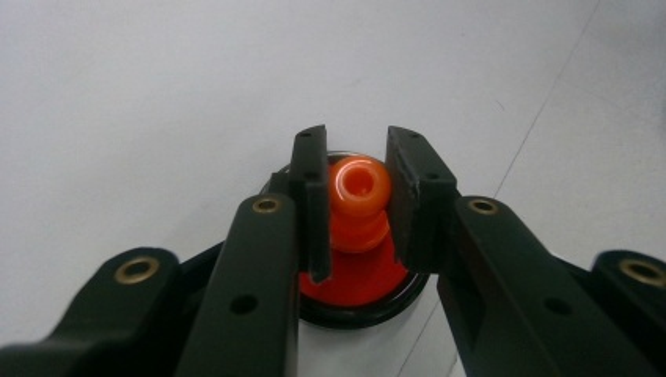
How much farther from the viewer is the spot at x=362, y=73 than the spot at x=73, y=318? Use a full sentence.
Answer: From the viewpoint, the spot at x=362, y=73 is farther than the spot at x=73, y=318 by approximately 13.4 cm.
Checking: how far is the orange knob near x=358, y=184 from the spot at x=363, y=142? Use a full sentence.
Answer: The actual distance between the orange knob near x=358, y=184 and the spot at x=363, y=142 is close to 6.0 cm.
The orange knob near x=358, y=184 vs the spot at x=363, y=142, which is nearer the lens? Use a full sentence.
Answer: Comparing the orange knob near x=358, y=184 with the spot at x=363, y=142, the nearer to the camera is the orange knob near x=358, y=184.
Is the spot at x=190, y=198 nearer to the camera than the spot at x=346, y=360, or the other way round? Use a full sentence.
Answer: When the spot at x=346, y=360 and the spot at x=190, y=198 are compared by distance to the camera, the closer is the spot at x=346, y=360.
is the spot at x=522, y=192 nearer to camera compared to the spot at x=33, y=278
Write 1 for yes and 0 for no.
Answer: 0
If I drew a straight line from the spot at x=73, y=318 to the spot at x=346, y=360, how long would it be? Use a full sentence.
Answer: The spot at x=73, y=318 and the spot at x=346, y=360 are 8.7 cm apart.
